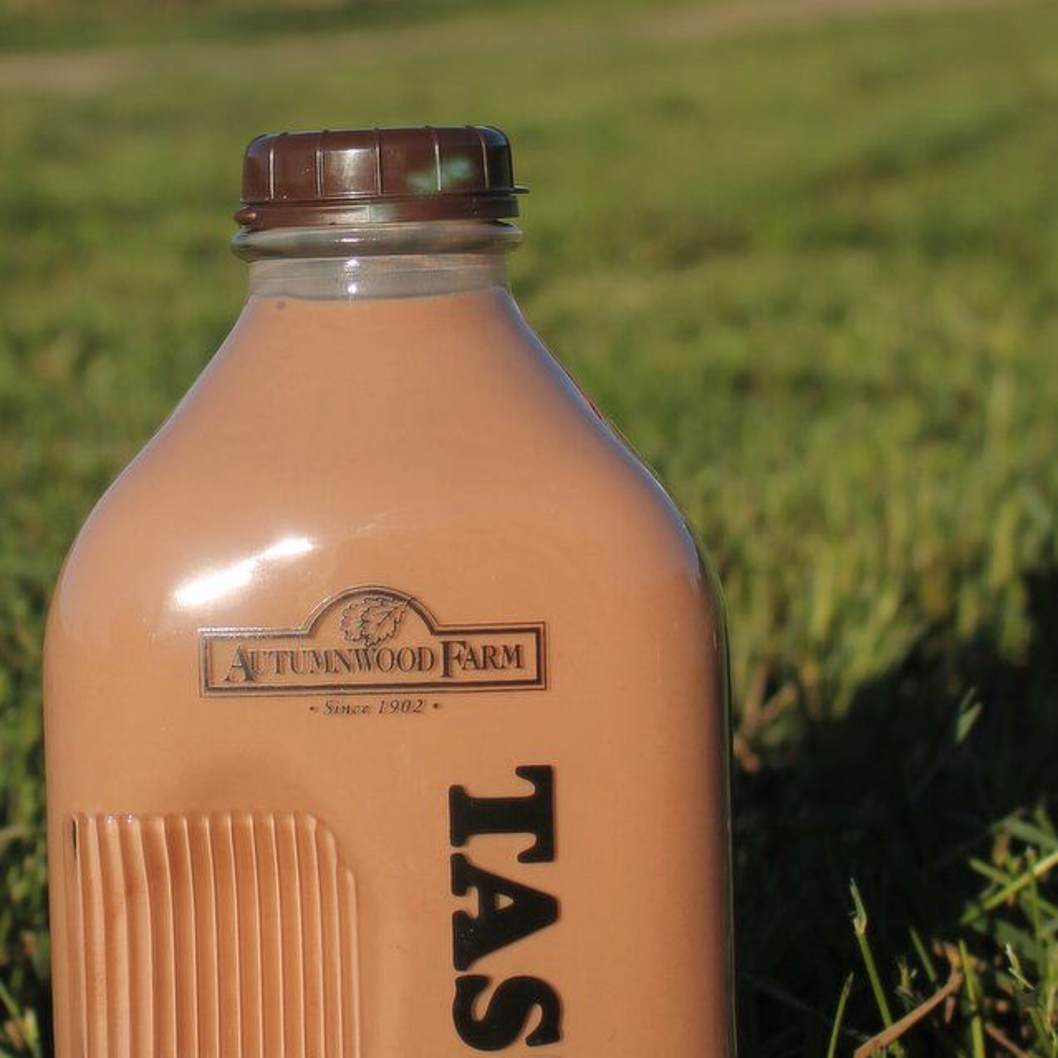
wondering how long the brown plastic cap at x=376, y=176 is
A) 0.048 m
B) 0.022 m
A)

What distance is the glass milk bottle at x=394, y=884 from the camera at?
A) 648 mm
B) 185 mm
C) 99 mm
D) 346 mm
A)

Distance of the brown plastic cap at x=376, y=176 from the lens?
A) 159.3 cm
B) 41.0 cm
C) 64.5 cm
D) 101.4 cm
C)

